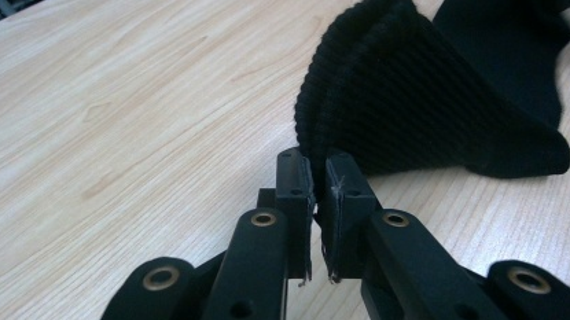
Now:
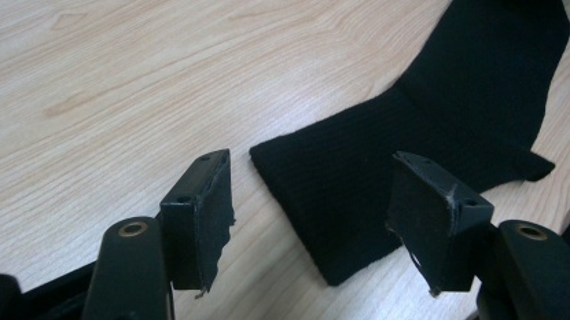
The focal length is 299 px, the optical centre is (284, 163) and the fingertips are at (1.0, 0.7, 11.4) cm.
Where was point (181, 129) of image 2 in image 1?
[201, 189]
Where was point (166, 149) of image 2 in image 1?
[189, 210]
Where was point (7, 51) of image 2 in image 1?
[50, 148]
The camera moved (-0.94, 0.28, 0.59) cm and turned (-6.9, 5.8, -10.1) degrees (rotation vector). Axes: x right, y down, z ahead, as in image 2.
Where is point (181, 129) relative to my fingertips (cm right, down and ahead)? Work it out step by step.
Same point in image 1: (201, 189)
Lens distortion: small
Without the rotation = (201, 189) rotated by (6.9, -5.8, 10.1) degrees = (167, 135)
Parallax in x = 167 - 181 = -14 px
Pixels from centre = 167 - 284 = -117 px
Depth = (focal length * move right - pixels from centre * move ahead) / parallax = (299 * (-0.94) - (-117) * 0.59) / (-14) = (-281.06 - (-69.03)) / (-14) = -212.03 / (-14) = 15.1 cm
Right of the camera = (x - centre x) * depth / focal length = (181 - 284) * 15.1 / 299 = -5.2 cm
Down from the camera = (y - centre y) * depth / focal length = (129 - 163) * 15.1 / 299 = -1.7 cm
Offset = (right, down, depth) - fingertips = (-5.2, -1.7, 15.1) - (1.0, 0.7, 11.4) = (-6.2, -2.4, 3.7) cm
Between the fingers? no
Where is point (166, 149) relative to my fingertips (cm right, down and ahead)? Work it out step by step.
Same point in image 1: (189, 210)
Lens distortion: small
Without the rotation = (189, 210) rotated by (6.9, -5.8, 10.1) degrees = (152, 154)
Parallax in x = 152 - 166 = -14 px
Pixels from centre = 152 - 284 = -132 px
Depth = (focal length * move right - pixels from centre * move ahead) / parallax = (299 * (-0.94) - (-132) * 0.59) / (-14) = (-281.06 - (-77.88)) / (-14) = -203.18 / (-14) = 14.5 cm
Right of the camera = (x - centre x) * depth / focal length = (166 - 284) * 14.5 / 299 = -5.7 cm
Down from the camera = (y - centre y) * depth / focal length = (149 - 163) * 14.5 / 299 = -0.7 cm
Offset = (right, down, depth) - fingertips = (-5.7, -0.7, 14.5) - (1.0, 0.7, 11.4) = (-6.7, -1.4, 3.1) cm
Between the fingers? no
